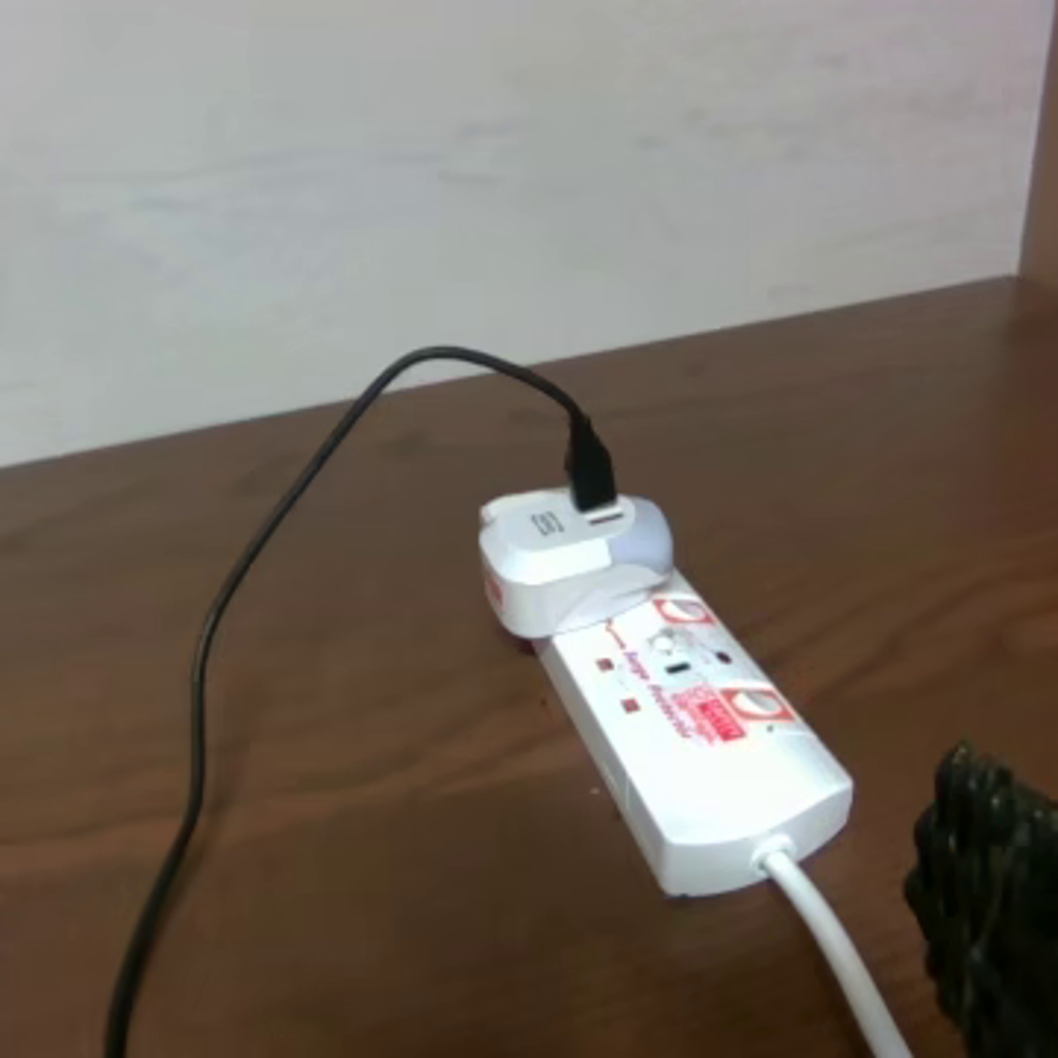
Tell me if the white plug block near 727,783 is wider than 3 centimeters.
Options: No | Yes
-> Yes
